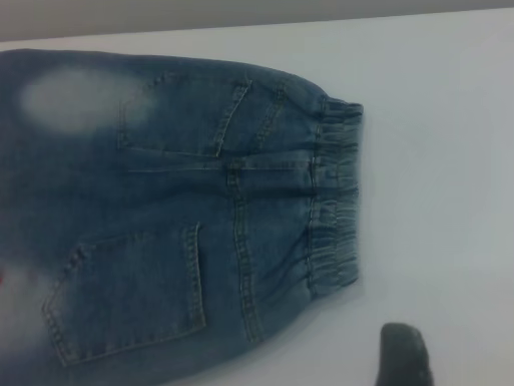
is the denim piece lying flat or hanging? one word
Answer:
flat
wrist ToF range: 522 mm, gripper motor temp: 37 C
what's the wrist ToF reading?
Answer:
522 mm
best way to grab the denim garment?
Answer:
pinch a fold of fabric and lift gently
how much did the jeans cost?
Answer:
Can't tell the price from a photo.
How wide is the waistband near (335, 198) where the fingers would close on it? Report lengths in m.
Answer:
0.037 m.
